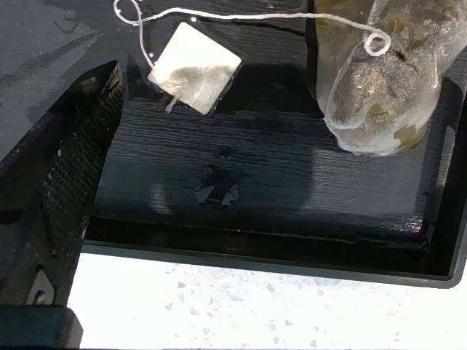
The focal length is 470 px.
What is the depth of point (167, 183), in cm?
15.4
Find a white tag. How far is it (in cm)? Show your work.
Location: (194, 66)
Endpoints: (164, 49), (225, 88)
Size in pixels = sqrt((225 - 164)^2 + (88 - 49)^2) = 72 px
Actual size: about 2.2 cm
Distance from the camera = focal length * actual size / size in pixels = 470 * 2.2 / 72 = 14.4 cm
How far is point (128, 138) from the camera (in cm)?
15.0
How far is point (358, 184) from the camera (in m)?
0.156
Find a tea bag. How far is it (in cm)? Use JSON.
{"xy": [398, 62], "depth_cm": 11.9}
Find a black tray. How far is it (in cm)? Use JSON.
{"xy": [302, 266], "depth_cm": 15.4}
